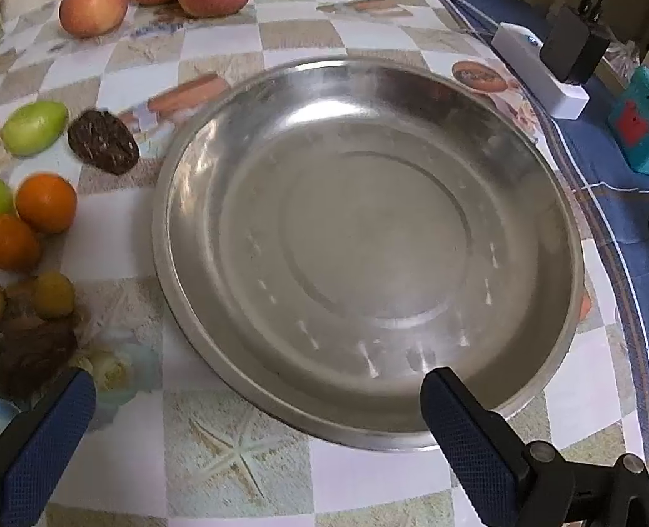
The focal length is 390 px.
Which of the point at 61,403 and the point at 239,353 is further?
the point at 239,353

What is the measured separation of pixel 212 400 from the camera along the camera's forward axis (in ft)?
0.53

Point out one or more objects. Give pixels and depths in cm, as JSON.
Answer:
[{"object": "white charger", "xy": [539, 72], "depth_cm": 28.5}, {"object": "steel bowl", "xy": [196, 231], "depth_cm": 18.4}]

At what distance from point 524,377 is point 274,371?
0.378ft

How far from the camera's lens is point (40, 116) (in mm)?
195

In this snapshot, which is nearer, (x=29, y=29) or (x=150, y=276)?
(x=150, y=276)

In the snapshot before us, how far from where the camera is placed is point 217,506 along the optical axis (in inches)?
5.53

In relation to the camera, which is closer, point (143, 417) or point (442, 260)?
point (143, 417)

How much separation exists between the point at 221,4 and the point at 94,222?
237 mm

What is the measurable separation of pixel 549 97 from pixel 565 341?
241 millimetres

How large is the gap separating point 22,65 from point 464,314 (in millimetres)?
445

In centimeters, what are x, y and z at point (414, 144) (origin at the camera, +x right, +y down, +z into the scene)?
(6.2, -7.8, 24.3)

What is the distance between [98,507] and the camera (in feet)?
0.42

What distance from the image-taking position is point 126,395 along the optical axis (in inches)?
6.16

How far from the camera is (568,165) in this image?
254 mm

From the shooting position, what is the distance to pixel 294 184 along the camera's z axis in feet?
0.72

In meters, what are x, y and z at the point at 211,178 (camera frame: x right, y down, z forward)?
(-0.061, -0.047, 0.200)

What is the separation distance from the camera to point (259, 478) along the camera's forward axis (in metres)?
0.15
